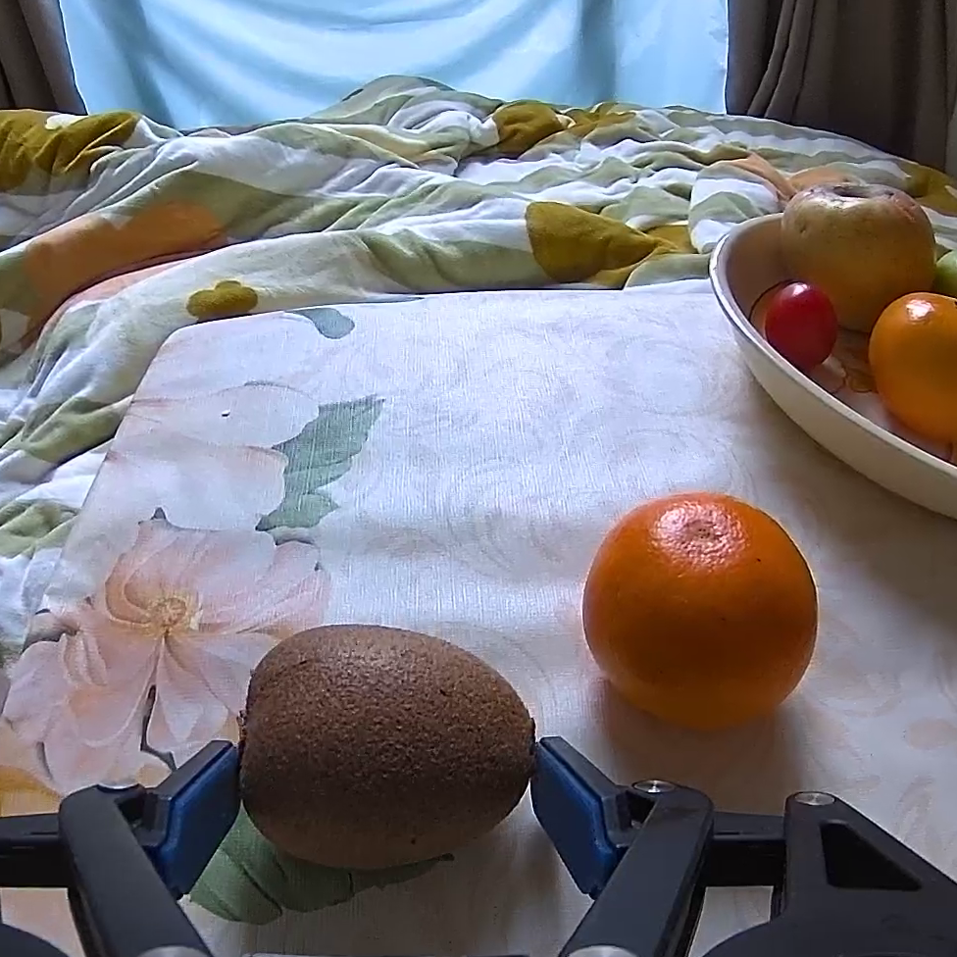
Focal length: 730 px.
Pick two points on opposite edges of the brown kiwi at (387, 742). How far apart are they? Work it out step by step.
True size: about 4.8 cm
Edge pixels: (373, 869), (401, 630)
Size in the image = sqrt((401 - 373)^2 + (869 - 630)^2) = 241 px
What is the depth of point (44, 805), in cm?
17.1
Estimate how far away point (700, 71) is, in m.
1.092
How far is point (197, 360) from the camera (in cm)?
29.1
